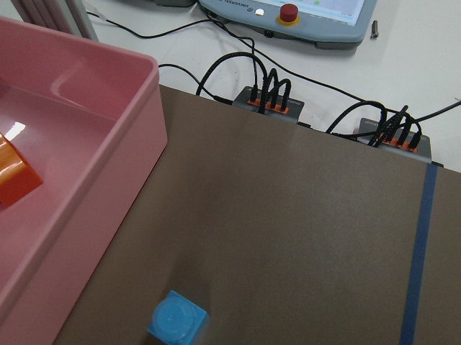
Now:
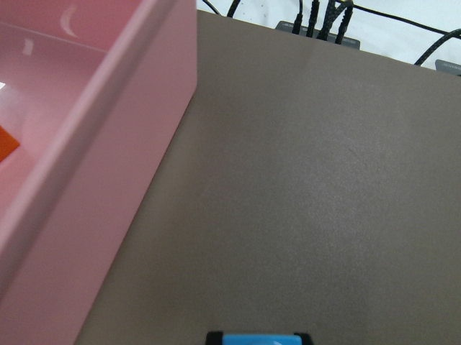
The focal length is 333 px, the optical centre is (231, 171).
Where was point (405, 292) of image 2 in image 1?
[284, 278]
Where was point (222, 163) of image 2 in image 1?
[179, 194]
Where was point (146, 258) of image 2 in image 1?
[125, 252]
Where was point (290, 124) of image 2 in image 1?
[226, 169]
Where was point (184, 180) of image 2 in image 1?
[154, 204]
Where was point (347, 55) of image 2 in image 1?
[271, 123]
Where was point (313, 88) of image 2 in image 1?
[245, 145]
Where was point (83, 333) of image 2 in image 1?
[84, 295]
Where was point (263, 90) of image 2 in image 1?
[212, 146]
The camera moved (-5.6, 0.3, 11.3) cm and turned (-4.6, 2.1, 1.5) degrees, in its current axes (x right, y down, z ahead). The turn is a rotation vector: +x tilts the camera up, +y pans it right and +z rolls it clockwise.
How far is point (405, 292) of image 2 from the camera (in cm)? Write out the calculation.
Same point in image 1: (284, 278)
Lens distortion: small
Without the rotation = (284, 278) rotated by (4.6, -2.1, -1.5) degrees = (273, 248)
Disparity in x = 273 − 405 = -132 px
Pixels from centre = 273 − 231 = 42 px
Depth = (focal length × move right − pixels from centre × move ahead) ÷ disparity = (333 × (-5.6) − 42 × 11.3) ÷ (-132) = (-1864.8 − 474.6) ÷ (-132) = -2339.4 ÷ (-132) = 17.7 cm
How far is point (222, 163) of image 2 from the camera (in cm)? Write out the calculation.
Same point in image 1: (179, 194)
Lens distortion: small
Without the rotation = (179, 194) rotated by (4.6, -2.1, -1.5) degrees = (167, 169)
Disparity in x = 167 − 222 = -55 px
Pixels from centre = 167 − 231 = -64 px
Depth = (focal length × move right − pixels from centre × move ahead) ÷ disparity = (333 × (-5.6) − (-64) × 11.3) ÷ (-55) = (-1864.8 − (-723.2)) ÷ (-55) = -1141.6 ÷ (-55) = 20.8 cm
